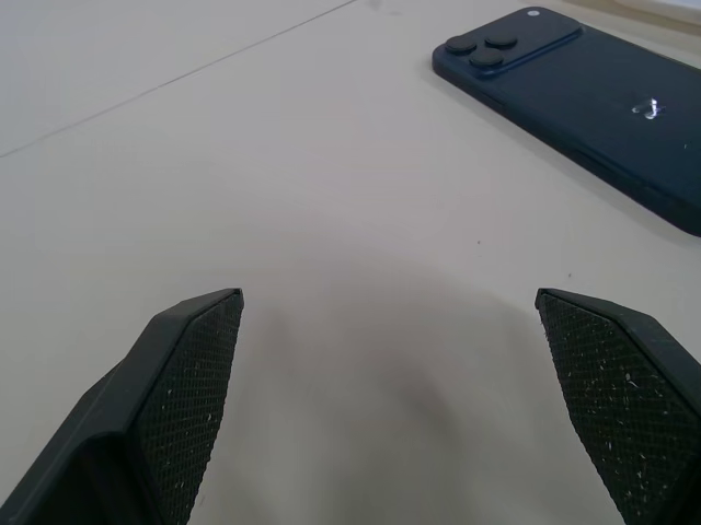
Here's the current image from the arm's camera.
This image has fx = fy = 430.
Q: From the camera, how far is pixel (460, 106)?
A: About 0.214 m
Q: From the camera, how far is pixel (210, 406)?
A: About 0.081 m
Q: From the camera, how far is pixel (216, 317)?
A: About 0.086 m
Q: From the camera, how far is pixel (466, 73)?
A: About 0.212 m
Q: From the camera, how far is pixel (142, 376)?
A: About 0.061 m
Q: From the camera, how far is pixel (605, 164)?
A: About 0.165 m
